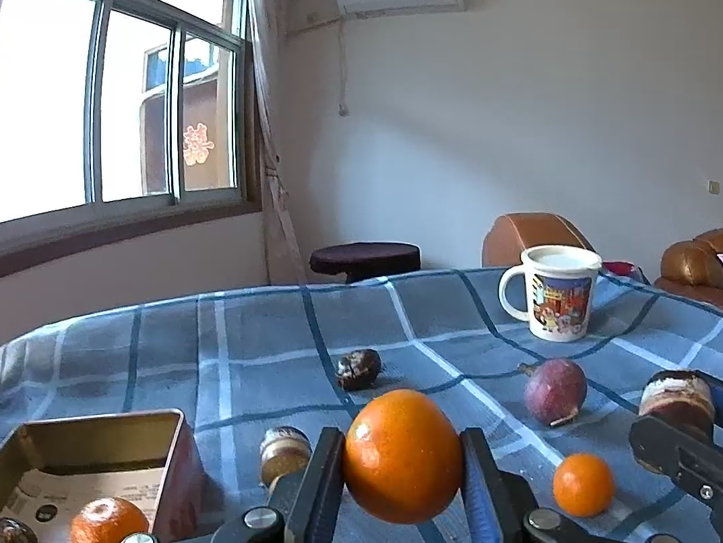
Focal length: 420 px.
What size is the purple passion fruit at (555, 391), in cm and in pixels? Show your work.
True size ≈ 5.3 cm
Edge pixels: (542, 425), (569, 359)
Size in pixels = sqrt((569 - 542)^2 + (425 - 359)^2) = 71 px
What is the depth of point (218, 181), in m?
2.123
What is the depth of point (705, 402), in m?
0.125
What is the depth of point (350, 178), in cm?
254.6
